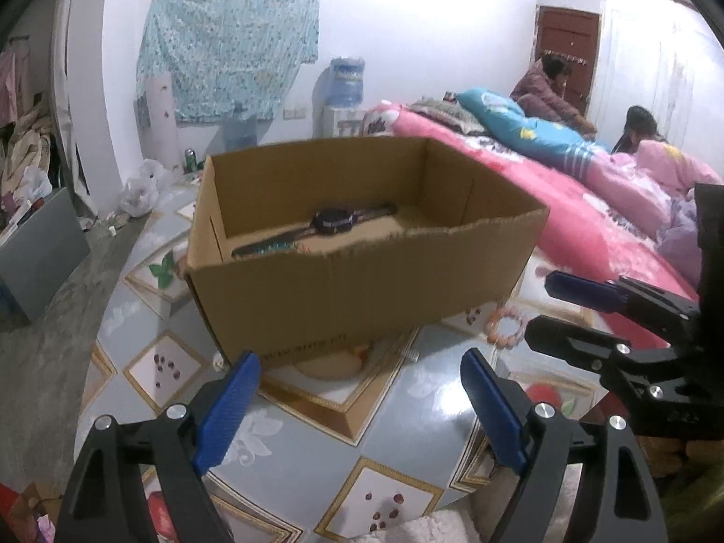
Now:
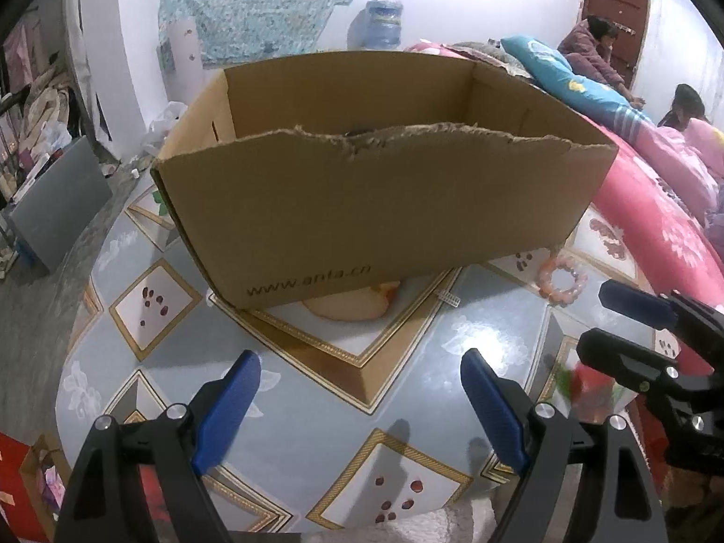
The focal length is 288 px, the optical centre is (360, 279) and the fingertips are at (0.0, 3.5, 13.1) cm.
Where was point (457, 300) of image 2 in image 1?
[417, 355]
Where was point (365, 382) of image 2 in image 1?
[349, 422]
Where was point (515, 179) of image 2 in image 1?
[454, 257]
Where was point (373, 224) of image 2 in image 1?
[346, 305]
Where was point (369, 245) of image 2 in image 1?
[344, 320]
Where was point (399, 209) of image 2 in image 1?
[365, 294]
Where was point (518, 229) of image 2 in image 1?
[465, 291]
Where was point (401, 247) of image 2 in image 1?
[368, 319]
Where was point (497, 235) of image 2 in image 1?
[446, 299]
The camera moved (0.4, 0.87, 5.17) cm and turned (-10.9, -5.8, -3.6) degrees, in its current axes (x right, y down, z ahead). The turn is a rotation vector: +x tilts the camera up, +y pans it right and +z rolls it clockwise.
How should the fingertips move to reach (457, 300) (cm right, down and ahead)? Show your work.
Same point in image 1: (417, 355)
Lens distortion: too large to triangulate
Depth by eye ≈ 18.7 cm
Right of the camera ≈ 6.6 cm
Down from the camera ≈ 1.4 cm
From the fingertips = (right, down, depth) − fingertips = (6.6, 1.4, 18.7) − (0.0, 3.5, 13.1) = (6.6, -2.1, 5.6) cm
Between the fingers? no
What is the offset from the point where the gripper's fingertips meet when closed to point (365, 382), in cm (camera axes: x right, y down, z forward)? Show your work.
Same point in image 1: (349, 422)
Lens distortion: too large to triangulate
Depth by eye ≈ 15.3 cm
Right of the camera ≈ 0.3 cm
Down from the camera ≈ 5.7 cm
From the fingertips = (right, down, depth) − fingertips = (0.3, 5.7, 15.3) − (0.0, 3.5, 13.1) = (0.3, 2.2, 2.2) cm
Between the fingers? no
